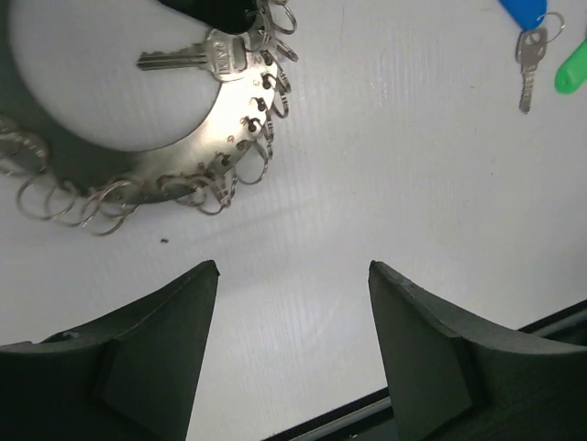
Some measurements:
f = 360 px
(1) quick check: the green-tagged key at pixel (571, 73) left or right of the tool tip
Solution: My answer: right.
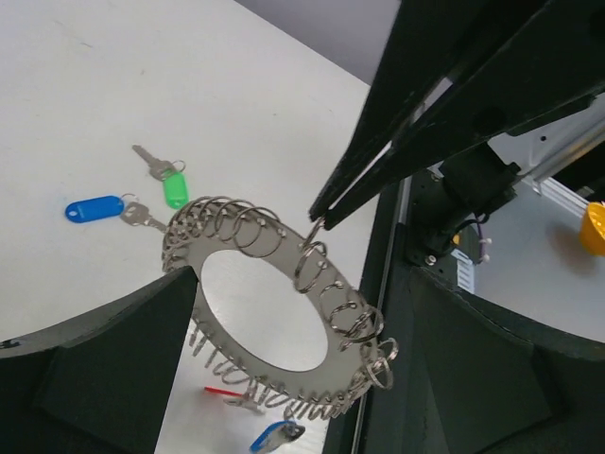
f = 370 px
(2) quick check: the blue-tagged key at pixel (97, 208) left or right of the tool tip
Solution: My answer: left.
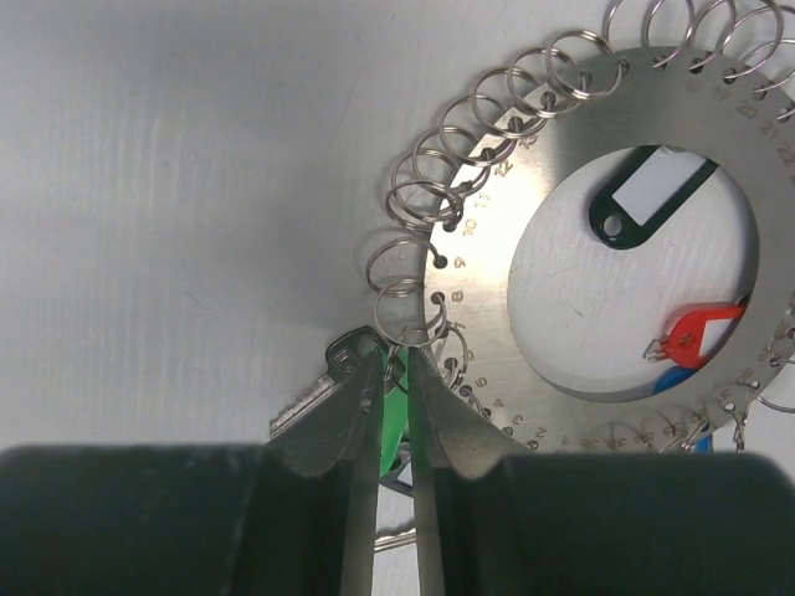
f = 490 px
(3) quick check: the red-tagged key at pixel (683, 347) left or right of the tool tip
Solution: My answer: right.
